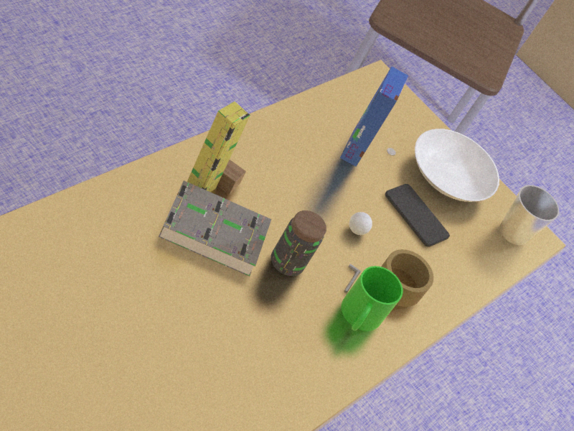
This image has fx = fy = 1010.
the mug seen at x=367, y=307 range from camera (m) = 1.68
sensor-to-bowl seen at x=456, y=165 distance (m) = 2.10
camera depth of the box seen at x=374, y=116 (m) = 1.90
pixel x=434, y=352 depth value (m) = 2.85
